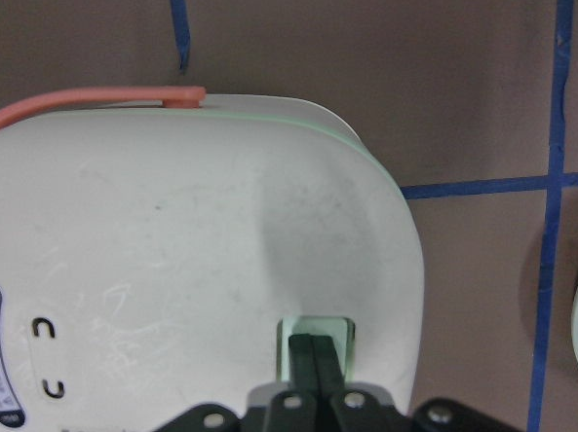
Measured at the fingertips, my distance to the button at (316, 325) is 22 millimetres.
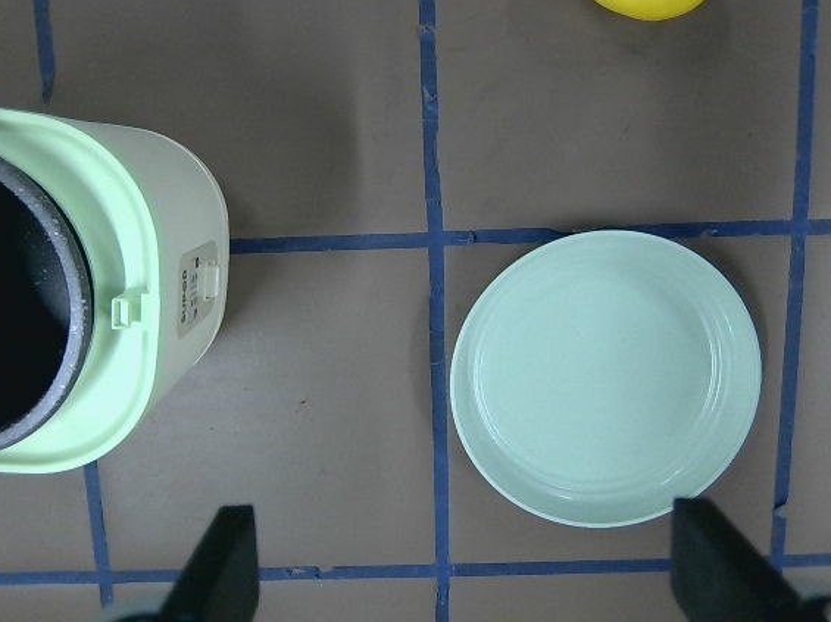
Measured at the fingertips, my distance to the pale green plate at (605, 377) is 321 millimetres.
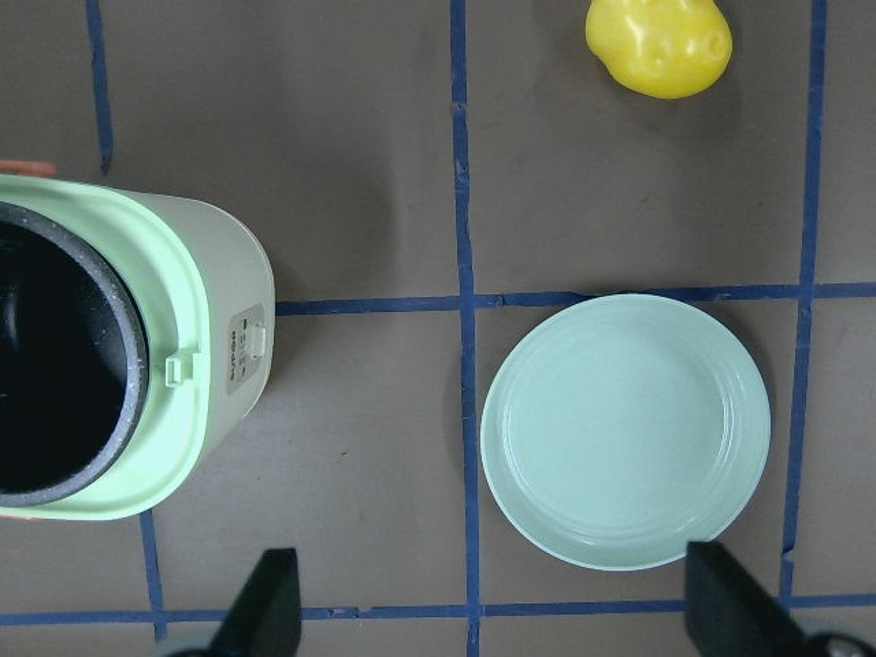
Measured at the fingertips, my distance to the green plate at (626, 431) is 321 millimetres.
